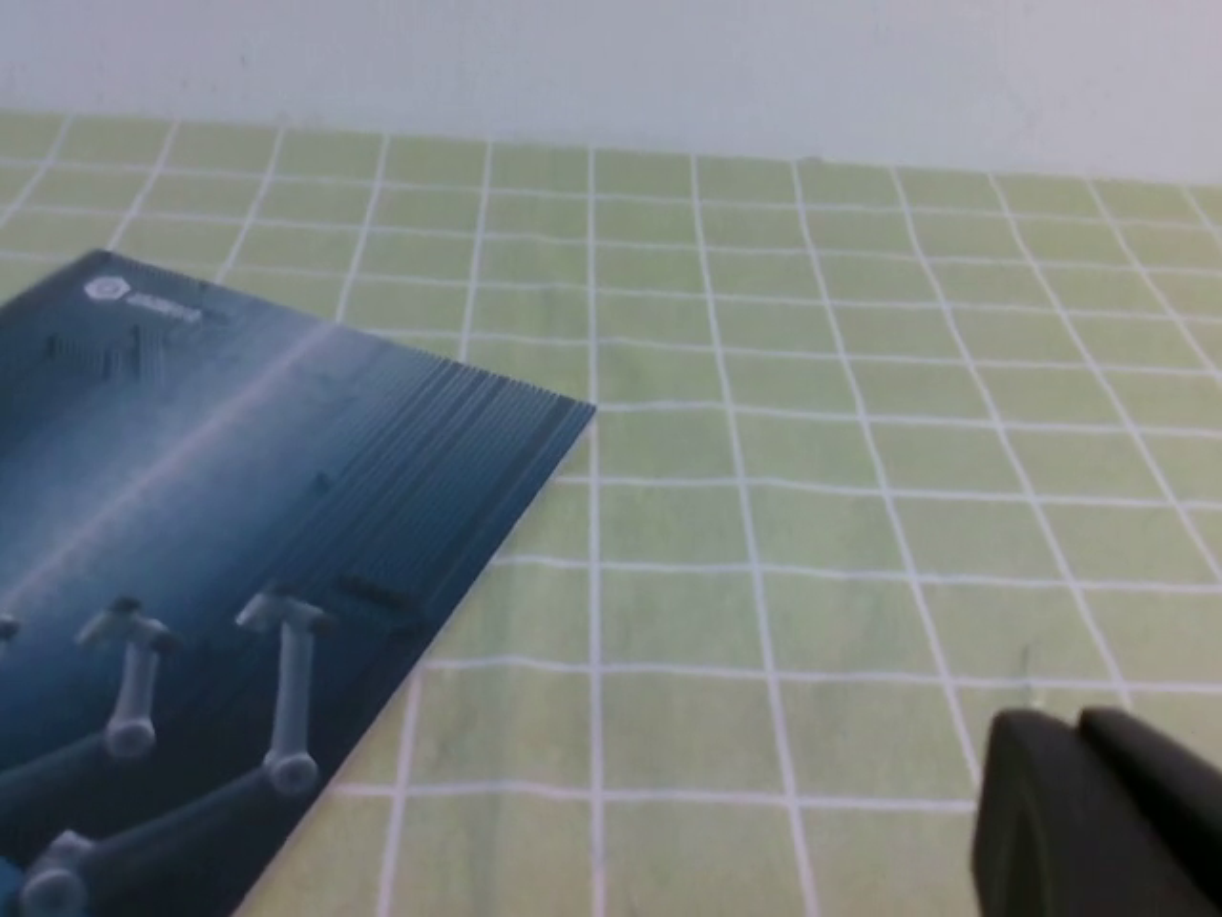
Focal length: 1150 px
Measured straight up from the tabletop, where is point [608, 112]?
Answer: Its height is 19 mm.
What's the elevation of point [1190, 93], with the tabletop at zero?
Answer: Its height is 48 mm.
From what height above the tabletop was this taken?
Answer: The camera is at 237 mm.
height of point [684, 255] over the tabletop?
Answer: Its height is 0 mm.
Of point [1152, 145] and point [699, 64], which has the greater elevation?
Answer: It's point [699, 64].
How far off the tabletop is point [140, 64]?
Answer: Its height is 25 mm.
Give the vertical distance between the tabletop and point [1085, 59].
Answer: It's 60 mm up.
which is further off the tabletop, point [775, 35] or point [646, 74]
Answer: It's point [775, 35].
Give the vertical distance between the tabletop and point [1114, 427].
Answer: Its height is 0 mm.
